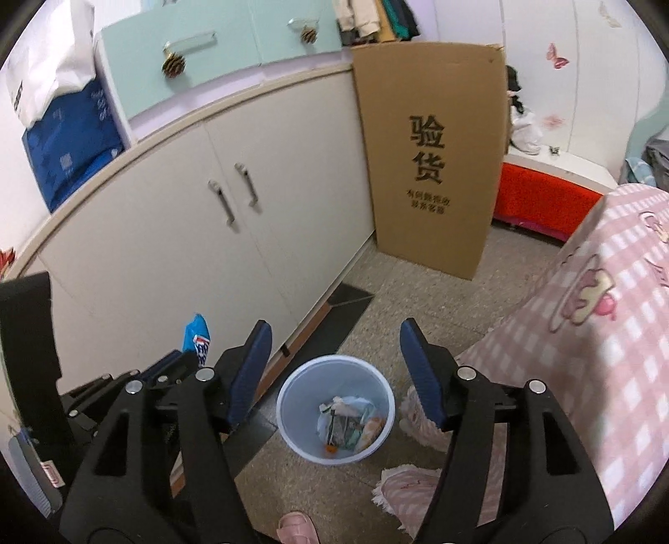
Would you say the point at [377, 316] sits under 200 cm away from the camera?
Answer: yes
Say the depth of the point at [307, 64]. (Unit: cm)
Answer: 62.8
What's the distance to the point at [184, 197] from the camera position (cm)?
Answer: 40.2
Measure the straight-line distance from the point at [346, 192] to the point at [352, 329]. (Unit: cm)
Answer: 46.8
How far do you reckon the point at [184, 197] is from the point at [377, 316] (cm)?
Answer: 72.5
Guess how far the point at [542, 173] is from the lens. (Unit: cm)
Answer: 78.1
